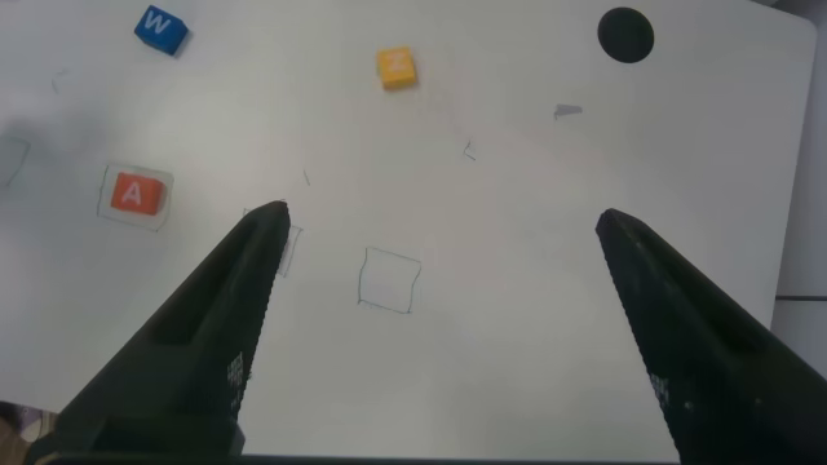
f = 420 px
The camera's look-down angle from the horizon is 81 deg.
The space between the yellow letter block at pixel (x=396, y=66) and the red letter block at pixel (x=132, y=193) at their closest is 8 inches.
